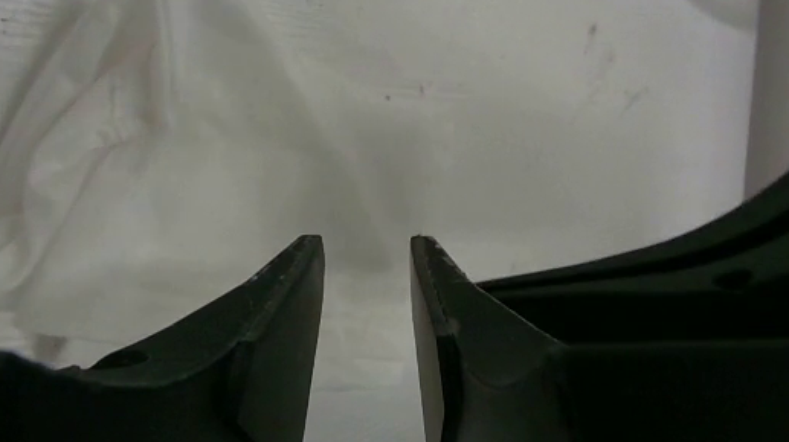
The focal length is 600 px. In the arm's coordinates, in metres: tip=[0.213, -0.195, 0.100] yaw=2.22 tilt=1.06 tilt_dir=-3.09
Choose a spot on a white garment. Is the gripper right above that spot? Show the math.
White garment: pixel (167, 174)
Going straight down, the gripper lands at: (192, 218)
Offset right in the picture: about -0.009 m
Offset up in the picture: about 0.016 m
Picture right, in the arm's axes = (cos(yaw), sin(yaw)) = (cos(2.22), sin(2.22)) = (-0.605, 0.797)
Picture up, in the arm's axes = (-sin(yaw), cos(yaw)) = (-0.797, -0.605)
Move = offset right * picture right + offset up * picture up = -0.009 * (-0.605, 0.797) + 0.016 * (-0.797, -0.605) = (-0.007, -0.017) m
Target = tip + move = (0.213, -0.195) + (-0.007, -0.017) = (0.206, -0.212) m
Length of the move = sqrt((-0.007)^2 + (-0.017)^2) = 0.018 m
Lined up (within 0.02 m)? 0.018 < 0.02, so yes
